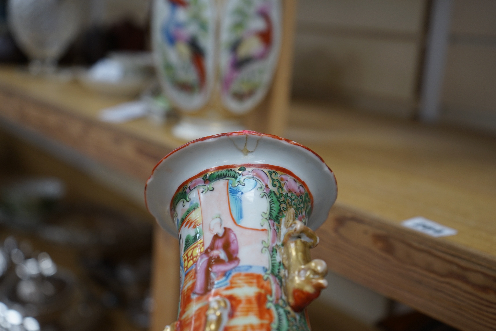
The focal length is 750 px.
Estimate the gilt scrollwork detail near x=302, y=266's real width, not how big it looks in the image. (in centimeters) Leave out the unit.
2.2
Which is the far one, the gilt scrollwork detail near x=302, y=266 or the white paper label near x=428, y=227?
white paper label
